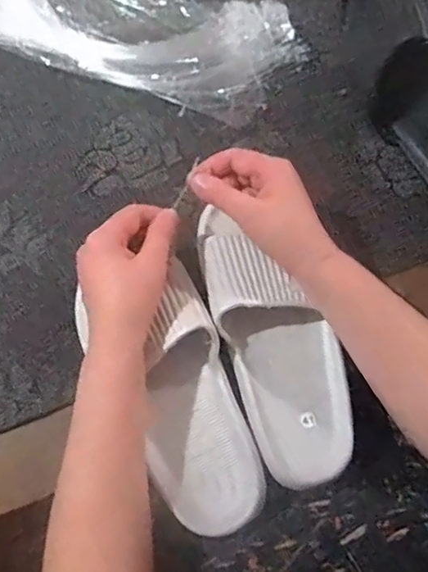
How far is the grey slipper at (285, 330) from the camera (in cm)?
50.6
